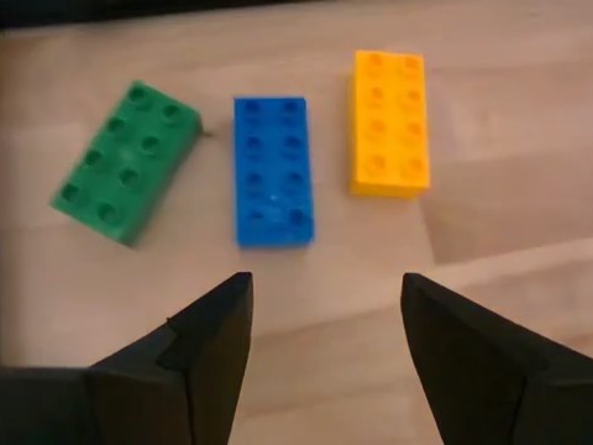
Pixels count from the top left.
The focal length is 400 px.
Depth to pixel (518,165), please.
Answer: about 8.1 inches
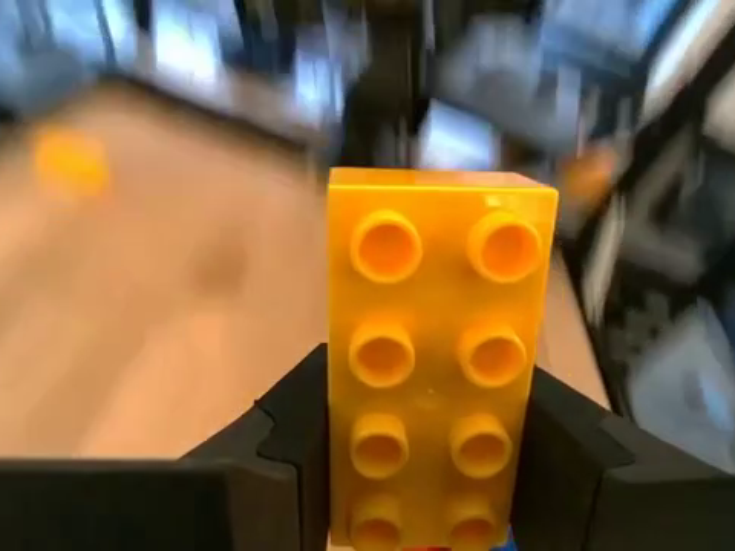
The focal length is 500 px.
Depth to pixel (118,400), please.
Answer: about 14.7 inches
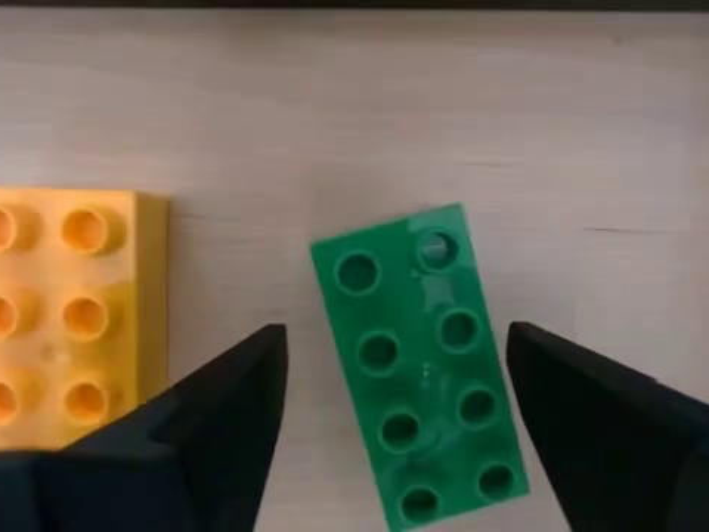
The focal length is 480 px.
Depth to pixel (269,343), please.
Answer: about 3.6 inches
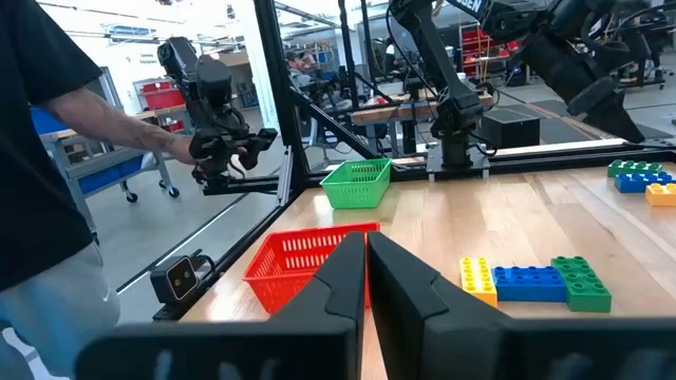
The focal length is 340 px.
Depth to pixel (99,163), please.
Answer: about 122.0 inches
